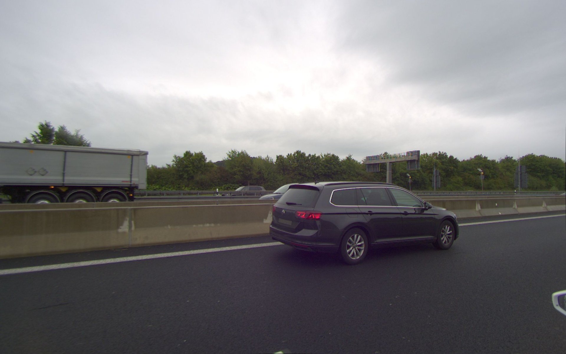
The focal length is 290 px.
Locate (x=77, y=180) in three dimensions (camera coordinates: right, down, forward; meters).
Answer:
(-9.34, 0.05, 13.06)

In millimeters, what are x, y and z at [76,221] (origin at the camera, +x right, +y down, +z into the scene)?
(-4189, 807, 5833)

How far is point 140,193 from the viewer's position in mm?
14554

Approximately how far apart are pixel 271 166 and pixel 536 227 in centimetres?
6952

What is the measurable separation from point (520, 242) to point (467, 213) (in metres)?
5.96

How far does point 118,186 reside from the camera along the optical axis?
14201 millimetres

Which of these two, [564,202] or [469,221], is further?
[564,202]

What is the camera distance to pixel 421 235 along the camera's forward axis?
6.35 metres

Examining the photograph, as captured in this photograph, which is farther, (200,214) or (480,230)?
(480,230)

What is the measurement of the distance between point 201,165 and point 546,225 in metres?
72.6

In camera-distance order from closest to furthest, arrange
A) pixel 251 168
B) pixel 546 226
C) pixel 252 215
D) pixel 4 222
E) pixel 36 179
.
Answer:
pixel 252 215
pixel 4 222
pixel 546 226
pixel 36 179
pixel 251 168

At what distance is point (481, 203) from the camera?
13649 mm

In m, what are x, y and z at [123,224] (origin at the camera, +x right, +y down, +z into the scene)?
(-3.47, 0.95, 6.24)

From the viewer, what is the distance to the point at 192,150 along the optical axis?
2985 inches

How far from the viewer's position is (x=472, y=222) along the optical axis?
10626 mm

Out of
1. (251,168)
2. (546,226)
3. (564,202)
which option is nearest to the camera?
(546,226)

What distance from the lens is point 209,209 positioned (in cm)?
718

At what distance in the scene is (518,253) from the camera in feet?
20.4

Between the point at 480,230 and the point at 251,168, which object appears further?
the point at 251,168

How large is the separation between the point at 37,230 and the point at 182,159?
1007 cm

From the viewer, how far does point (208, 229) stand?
23.0ft

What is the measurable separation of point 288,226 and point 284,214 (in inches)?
7.5

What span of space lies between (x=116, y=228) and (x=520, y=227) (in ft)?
39.8
